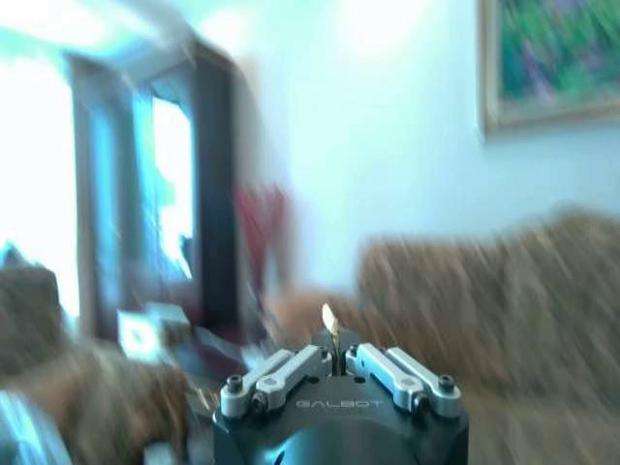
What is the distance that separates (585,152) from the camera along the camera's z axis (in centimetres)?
105.5

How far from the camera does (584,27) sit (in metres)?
1.022
